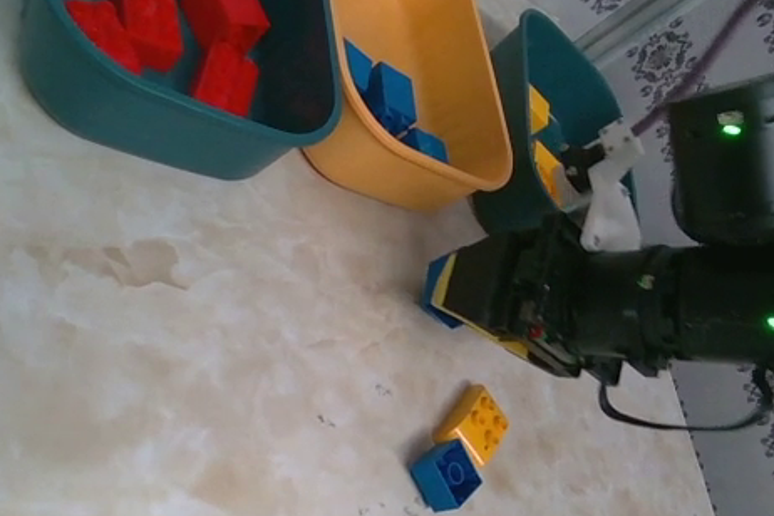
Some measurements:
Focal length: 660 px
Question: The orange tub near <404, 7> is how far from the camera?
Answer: Looks like 55.3 centimetres.

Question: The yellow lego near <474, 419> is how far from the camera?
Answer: Looks like 42.1 centimetres.

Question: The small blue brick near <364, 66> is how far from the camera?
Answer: Looks like 44.5 centimetres.

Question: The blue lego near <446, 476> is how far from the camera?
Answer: Looks like 38.6 centimetres.

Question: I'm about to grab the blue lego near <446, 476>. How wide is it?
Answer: It measures about 3.8 centimetres.

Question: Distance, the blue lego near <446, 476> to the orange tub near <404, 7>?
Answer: 39.9 centimetres or so.

